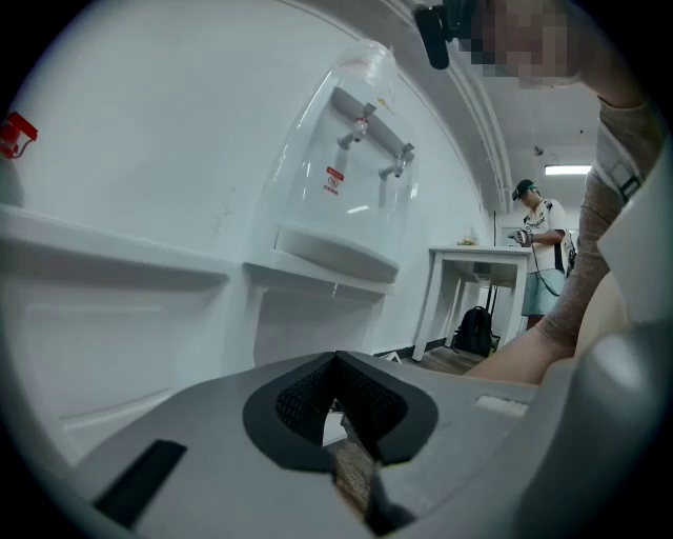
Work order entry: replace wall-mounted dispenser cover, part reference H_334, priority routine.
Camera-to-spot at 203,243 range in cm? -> Approximately 34.3 centimetres
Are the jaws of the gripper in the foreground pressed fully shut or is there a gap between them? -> There is a gap between the jaws.
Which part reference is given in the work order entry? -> H_334
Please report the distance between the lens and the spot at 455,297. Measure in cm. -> Approximately 143.9 centimetres
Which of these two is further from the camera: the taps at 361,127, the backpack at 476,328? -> The backpack
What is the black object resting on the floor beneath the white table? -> A backpack
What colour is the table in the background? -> White
